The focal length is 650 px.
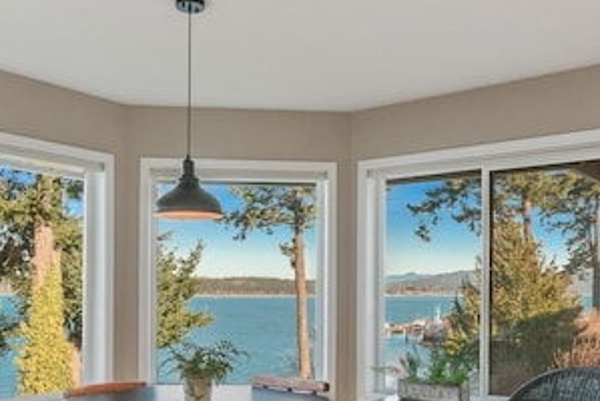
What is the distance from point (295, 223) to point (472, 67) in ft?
5.37

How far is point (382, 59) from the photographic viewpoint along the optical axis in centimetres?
370

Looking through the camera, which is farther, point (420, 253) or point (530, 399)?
point (420, 253)

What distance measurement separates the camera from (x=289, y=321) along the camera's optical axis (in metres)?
4.69

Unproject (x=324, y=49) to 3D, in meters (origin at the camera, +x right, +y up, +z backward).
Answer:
(0.12, 0.77, -3.53)

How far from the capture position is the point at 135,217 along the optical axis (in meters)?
4.41

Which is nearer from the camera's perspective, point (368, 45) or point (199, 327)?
point (368, 45)

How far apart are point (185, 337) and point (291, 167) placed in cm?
142

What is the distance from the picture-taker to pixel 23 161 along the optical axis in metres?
3.99

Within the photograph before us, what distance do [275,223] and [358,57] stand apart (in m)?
1.51

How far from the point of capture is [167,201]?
2872 mm

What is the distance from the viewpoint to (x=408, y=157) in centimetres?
448

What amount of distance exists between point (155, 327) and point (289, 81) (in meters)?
1.87

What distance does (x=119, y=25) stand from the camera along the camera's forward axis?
10.4 ft

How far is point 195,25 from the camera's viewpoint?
319 centimetres

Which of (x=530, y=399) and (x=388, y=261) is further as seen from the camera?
(x=388, y=261)

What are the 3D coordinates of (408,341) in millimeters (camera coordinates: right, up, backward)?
(759, -1002, -4531)

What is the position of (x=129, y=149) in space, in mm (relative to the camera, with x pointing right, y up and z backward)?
(-1170, 337, -4501)

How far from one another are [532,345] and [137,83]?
2.90m

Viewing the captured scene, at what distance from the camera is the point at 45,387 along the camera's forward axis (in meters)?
4.00

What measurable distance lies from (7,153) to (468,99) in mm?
2845
